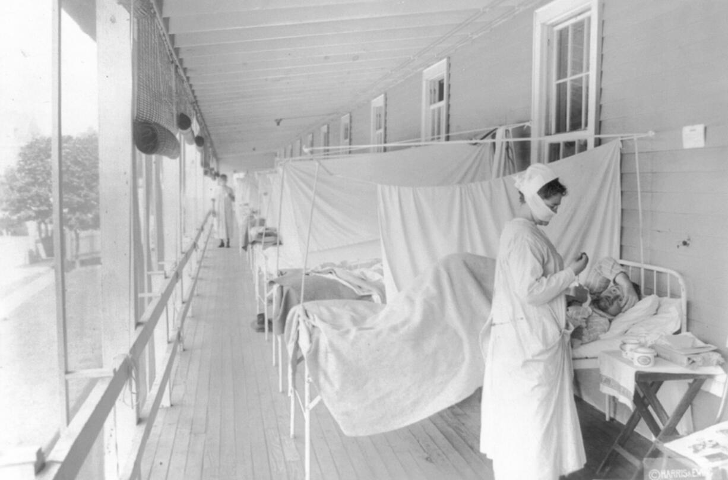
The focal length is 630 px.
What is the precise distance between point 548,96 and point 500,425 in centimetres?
310

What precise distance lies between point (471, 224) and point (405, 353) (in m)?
1.39

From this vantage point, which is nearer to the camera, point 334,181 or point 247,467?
point 247,467

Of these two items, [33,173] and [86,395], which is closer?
[33,173]

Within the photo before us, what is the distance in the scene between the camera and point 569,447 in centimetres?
307

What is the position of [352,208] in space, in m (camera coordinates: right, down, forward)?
(-0.11, -0.29, 5.80)

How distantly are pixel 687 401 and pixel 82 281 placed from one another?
3650 millimetres

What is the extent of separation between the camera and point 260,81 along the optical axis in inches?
306

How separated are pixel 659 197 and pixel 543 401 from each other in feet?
5.65

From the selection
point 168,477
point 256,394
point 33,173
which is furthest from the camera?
point 256,394

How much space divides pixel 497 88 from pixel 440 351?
10.4 feet

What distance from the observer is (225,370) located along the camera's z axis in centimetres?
570

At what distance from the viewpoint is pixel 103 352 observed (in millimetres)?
3227

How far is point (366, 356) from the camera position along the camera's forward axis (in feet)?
11.7

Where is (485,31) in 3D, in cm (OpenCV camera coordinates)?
(118, -202, 614)

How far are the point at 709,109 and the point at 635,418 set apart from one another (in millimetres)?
1758

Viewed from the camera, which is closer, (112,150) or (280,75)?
(112,150)

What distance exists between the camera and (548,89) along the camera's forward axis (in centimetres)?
524

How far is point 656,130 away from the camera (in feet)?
12.9

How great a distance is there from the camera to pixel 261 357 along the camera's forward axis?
610 cm

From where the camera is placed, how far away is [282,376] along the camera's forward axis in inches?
210

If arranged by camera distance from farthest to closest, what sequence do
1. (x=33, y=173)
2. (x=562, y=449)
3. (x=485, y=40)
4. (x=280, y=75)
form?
(x=280, y=75) > (x=485, y=40) > (x=562, y=449) > (x=33, y=173)

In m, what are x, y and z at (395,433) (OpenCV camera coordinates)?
(0.21, 1.29, 4.21)
